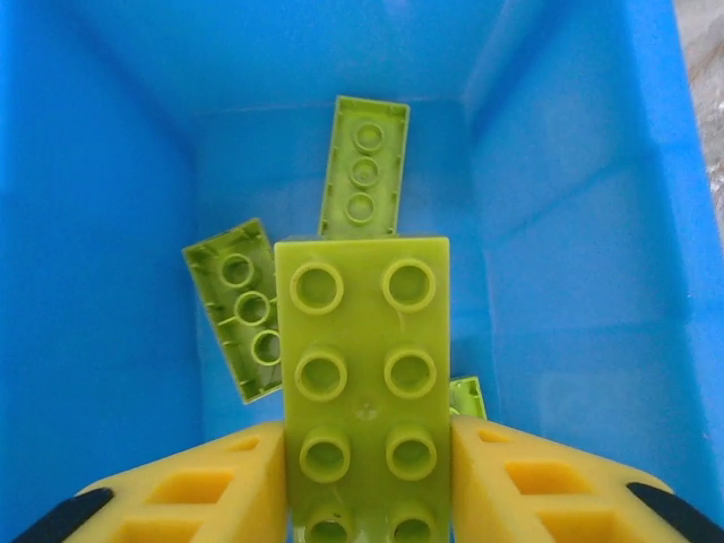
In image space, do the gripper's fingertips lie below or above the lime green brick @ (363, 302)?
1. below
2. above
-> 1. below
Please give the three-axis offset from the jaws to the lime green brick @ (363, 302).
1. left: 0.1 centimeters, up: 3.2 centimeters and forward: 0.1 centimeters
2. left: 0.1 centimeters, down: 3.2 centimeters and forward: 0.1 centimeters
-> 1. left: 0.1 centimeters, up: 3.2 centimeters and forward: 0.1 centimeters
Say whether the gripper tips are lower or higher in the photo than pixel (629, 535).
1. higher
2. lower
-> 1. higher
